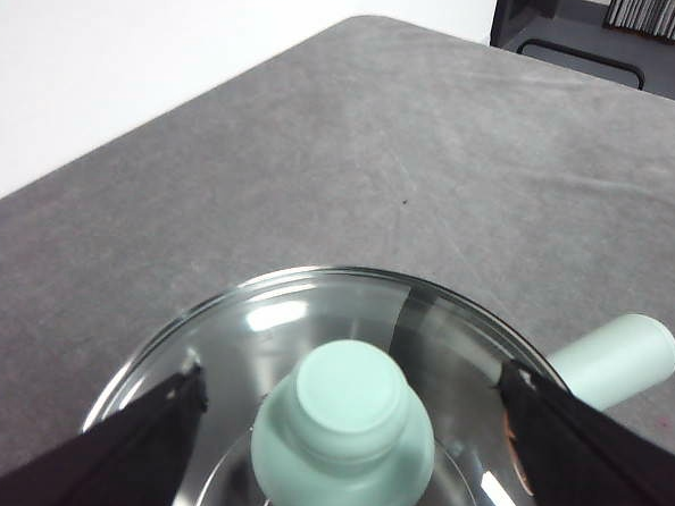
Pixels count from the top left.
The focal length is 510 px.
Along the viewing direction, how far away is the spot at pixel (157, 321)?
0.372 m.
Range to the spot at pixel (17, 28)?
0.418 m.
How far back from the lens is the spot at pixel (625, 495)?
0.073 m.
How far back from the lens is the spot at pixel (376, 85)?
0.635 m.
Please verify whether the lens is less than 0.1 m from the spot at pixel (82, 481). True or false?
True.
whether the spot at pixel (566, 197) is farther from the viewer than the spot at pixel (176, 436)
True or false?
True.
